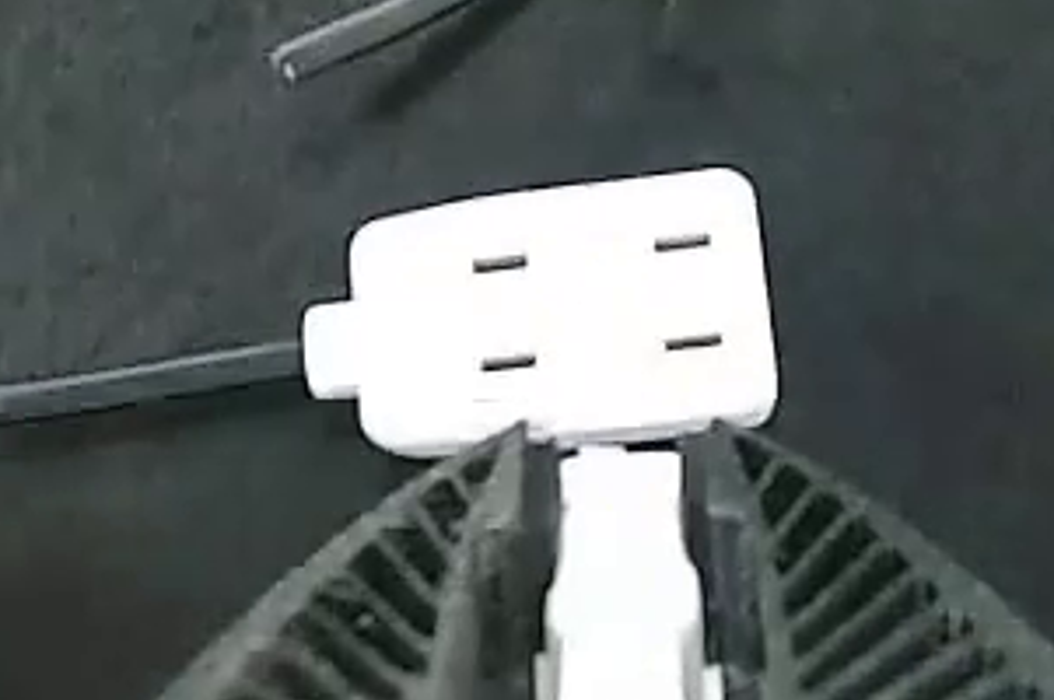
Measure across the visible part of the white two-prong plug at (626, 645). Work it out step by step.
Physical size ~ 1.2 cm
Edge pixels: (544, 645), (702, 645)
Apparent size = 702 - 544 = 158 px
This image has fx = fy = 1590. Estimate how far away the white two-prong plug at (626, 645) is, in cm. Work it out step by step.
Depth = focal length * physical size / apparent size = 1590 * 1.2 / 158 = 12.1 cm
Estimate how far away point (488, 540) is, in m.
0.12
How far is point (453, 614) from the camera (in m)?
0.11
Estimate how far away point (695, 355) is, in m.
0.18
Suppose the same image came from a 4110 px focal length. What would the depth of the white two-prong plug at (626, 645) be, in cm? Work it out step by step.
Depth = focal length * physical size / apparent size = 4110 * 1.2 / 158 = 31.2 cm
